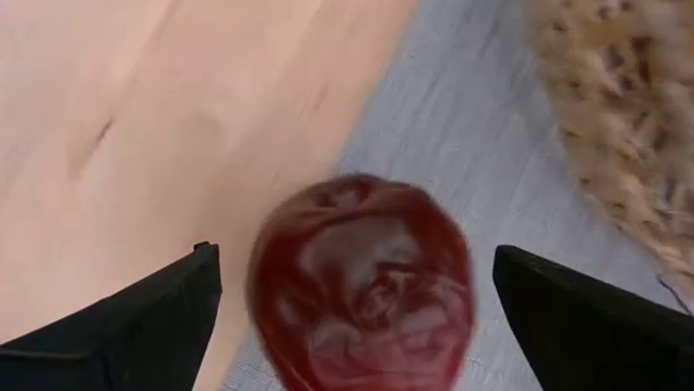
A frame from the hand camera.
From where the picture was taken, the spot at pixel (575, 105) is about 16.6 cm away.
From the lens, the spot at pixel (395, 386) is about 11.1 cm away.
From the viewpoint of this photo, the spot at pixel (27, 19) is 14.7 cm away.
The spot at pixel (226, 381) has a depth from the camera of 17.2 cm.
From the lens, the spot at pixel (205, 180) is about 16.8 cm away.
